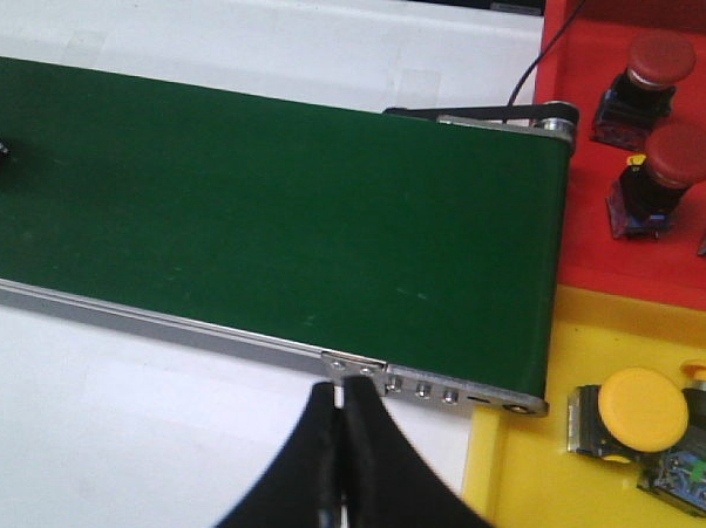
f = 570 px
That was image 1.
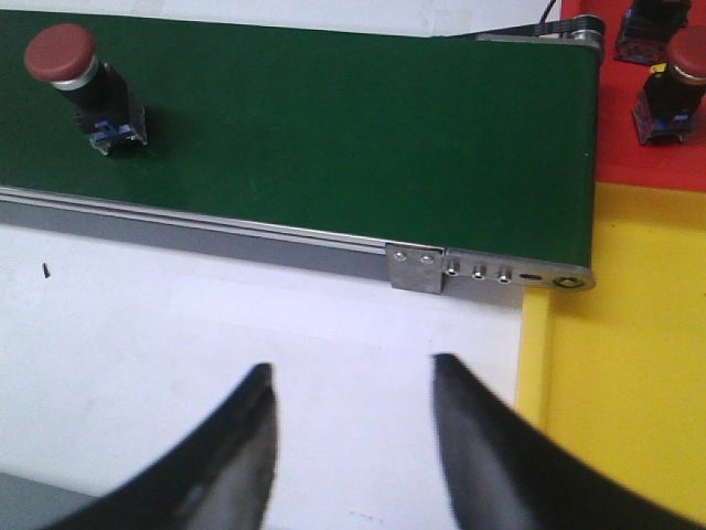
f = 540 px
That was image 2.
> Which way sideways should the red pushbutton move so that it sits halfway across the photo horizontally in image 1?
left
